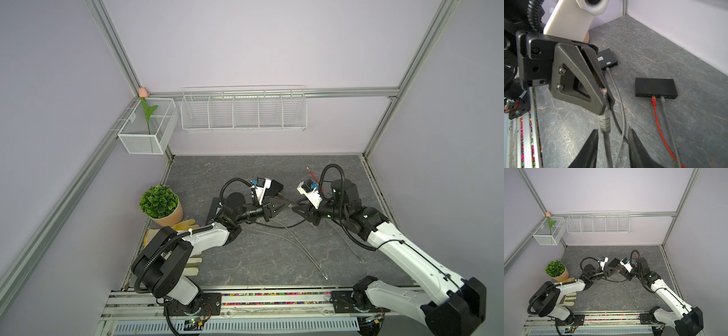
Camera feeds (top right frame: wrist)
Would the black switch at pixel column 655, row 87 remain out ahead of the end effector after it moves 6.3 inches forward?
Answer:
Yes
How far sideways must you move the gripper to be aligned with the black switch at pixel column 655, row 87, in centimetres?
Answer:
Right by 15.8 centimetres
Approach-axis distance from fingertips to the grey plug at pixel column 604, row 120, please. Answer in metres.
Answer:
0.006 metres
